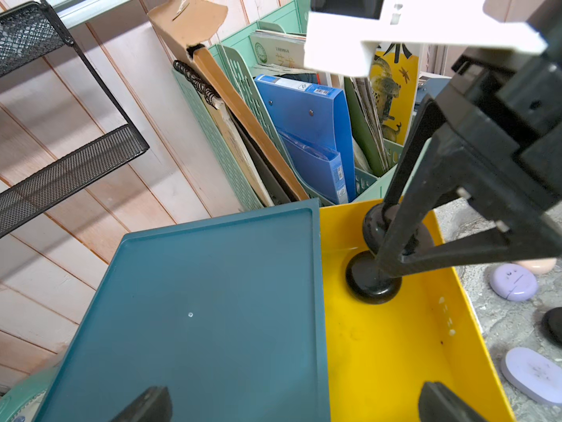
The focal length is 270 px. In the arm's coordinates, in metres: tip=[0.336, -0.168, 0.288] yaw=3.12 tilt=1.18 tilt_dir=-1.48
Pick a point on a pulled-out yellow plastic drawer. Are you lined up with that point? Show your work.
Pulled-out yellow plastic drawer: at (408, 341)
Going straight down, the gripper lands at: (323, 419)
Offset right in the image: about 0.059 m
Offset up in the image: about 0.053 m
Image right, in the arm's axes = (cos(yaw), sin(yaw)) = (cos(3.12), sin(3.12)) = (-1.000, 0.022)
Image up, in the arm's axes = (-sin(yaw), cos(yaw)) = (-0.022, -1.000)
Move = offset right * image right + offset up * image up = 0.059 * (-1.000, 0.022) + 0.053 * (-0.022, -1.000) = (-0.060, -0.052) m
Goal = tip + move = (0.336, -0.168) + (-0.060, -0.052) = (0.276, -0.220) m
Distance to move = sqrt((-0.060)^2 + (-0.052)^2) = 0.079 m
Lined up (within 0.02 m)? 0.079 >= 0.02, so no
